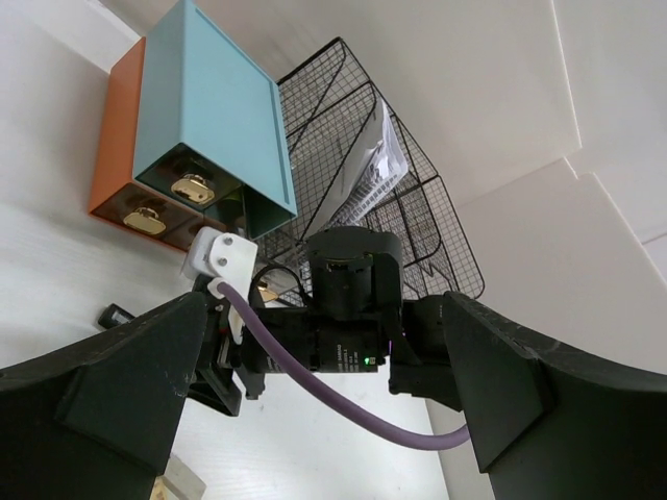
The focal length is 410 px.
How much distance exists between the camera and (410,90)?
2.536ft

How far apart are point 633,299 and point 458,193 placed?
17.62 inches

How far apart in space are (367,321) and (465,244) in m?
0.798

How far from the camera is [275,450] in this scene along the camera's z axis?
1.615 ft

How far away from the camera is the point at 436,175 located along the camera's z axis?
0.960m

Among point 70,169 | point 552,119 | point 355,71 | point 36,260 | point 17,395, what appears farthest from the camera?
point 552,119

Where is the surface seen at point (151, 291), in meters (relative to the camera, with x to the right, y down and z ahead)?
(-0.198, 0.038, 0.435)

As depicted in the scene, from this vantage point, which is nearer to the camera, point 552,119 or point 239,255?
point 239,255

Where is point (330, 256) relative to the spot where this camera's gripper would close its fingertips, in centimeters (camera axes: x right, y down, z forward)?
(0.2, -1.6, 12.8)

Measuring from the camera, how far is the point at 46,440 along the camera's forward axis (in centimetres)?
6.8

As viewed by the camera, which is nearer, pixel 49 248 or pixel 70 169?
pixel 49 248

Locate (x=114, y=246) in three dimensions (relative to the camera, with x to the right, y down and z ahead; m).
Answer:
(-0.230, -0.010, 0.419)

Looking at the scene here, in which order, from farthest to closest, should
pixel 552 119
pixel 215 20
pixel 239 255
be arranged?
pixel 552 119 > pixel 215 20 > pixel 239 255

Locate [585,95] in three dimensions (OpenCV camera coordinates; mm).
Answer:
(525, -339, 852)

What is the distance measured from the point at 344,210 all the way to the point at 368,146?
0.094 metres

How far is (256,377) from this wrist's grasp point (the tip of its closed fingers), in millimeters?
216

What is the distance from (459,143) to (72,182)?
0.757 meters

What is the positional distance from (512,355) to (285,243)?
1.837ft

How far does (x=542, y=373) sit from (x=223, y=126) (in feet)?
1.315

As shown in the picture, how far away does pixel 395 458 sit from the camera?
0.729m

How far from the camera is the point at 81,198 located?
16.11 inches

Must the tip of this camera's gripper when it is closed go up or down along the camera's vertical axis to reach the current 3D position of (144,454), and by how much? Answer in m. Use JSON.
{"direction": "down", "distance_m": 0.034}

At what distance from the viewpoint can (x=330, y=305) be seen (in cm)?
29.3

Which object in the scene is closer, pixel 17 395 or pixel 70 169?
pixel 17 395

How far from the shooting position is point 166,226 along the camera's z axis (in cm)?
44.2

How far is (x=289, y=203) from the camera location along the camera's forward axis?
463 mm

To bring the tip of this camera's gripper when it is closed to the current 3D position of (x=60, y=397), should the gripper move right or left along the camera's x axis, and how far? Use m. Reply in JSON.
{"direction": "left", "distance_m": 0.043}
